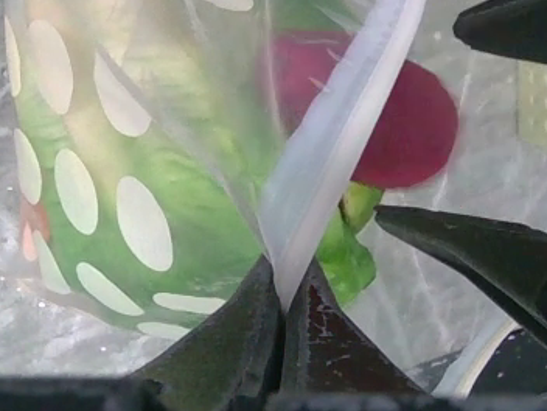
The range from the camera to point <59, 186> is 23 cm.
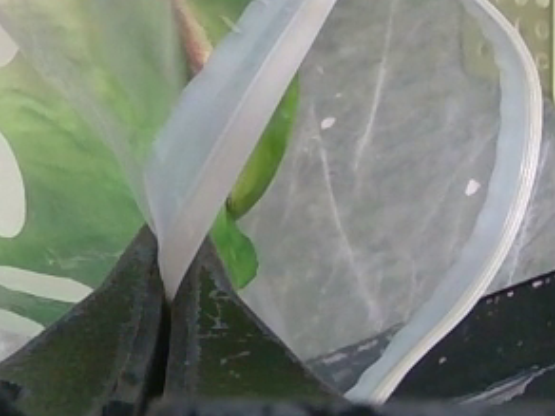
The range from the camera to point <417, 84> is 46 cm.
